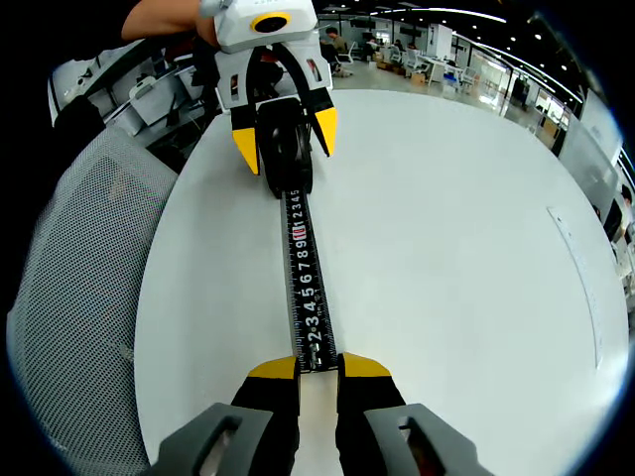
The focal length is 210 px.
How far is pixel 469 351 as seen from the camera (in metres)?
0.11

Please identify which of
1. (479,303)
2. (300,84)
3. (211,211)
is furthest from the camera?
(211,211)

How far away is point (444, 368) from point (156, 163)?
436 mm

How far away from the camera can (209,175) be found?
0.764 feet

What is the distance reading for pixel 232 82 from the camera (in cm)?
13.3

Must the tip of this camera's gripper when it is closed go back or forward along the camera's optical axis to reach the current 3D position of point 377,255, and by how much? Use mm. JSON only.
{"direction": "forward", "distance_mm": 33}

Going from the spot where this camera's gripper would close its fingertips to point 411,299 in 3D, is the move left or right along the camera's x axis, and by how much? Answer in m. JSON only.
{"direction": "right", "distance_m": 0.061}

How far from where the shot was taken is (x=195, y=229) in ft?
0.62

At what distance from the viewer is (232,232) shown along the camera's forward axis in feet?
0.59

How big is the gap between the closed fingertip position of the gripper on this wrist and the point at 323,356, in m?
0.01

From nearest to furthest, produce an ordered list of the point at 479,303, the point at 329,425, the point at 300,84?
1. the point at 329,425
2. the point at 479,303
3. the point at 300,84

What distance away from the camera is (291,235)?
6.44 inches

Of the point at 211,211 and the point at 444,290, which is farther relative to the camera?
the point at 211,211

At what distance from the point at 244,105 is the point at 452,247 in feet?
0.73

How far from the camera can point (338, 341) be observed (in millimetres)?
129

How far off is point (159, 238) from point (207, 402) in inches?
7.12

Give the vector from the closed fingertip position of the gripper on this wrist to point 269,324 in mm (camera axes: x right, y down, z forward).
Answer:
(-40, -11, 12)

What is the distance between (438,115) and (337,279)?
0.41 metres

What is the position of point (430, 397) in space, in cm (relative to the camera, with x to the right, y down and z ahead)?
(7.3, 9.7, 10.2)

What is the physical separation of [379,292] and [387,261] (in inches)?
1.02

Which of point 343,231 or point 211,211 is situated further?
point 211,211

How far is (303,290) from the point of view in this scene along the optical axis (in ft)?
0.45

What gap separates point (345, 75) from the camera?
2758 mm

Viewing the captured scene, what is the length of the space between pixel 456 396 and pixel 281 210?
0.696 feet

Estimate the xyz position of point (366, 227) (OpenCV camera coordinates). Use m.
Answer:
(0.038, -0.020, 0.171)

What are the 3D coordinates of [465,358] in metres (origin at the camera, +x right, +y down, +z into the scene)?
(0.105, 0.077, 0.110)

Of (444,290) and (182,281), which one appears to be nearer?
(444,290)
